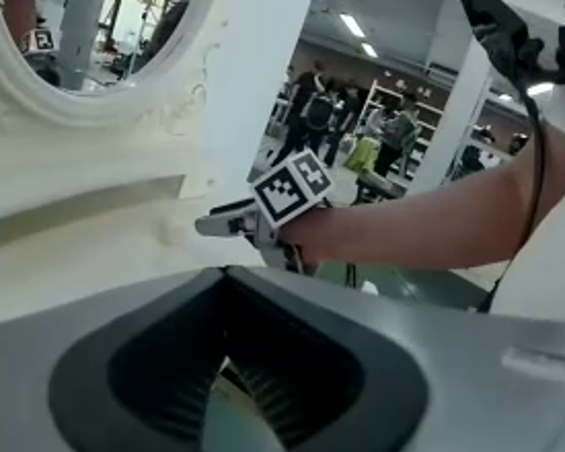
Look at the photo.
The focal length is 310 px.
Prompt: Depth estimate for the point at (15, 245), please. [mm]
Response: 354 mm

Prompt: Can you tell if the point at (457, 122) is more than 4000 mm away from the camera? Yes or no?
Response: no

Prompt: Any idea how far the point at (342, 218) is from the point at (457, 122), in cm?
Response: 275.2 cm

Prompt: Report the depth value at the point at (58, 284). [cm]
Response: 36.2 cm

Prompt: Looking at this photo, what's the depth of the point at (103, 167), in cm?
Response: 47.3 cm

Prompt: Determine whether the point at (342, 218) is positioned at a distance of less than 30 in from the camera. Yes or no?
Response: yes

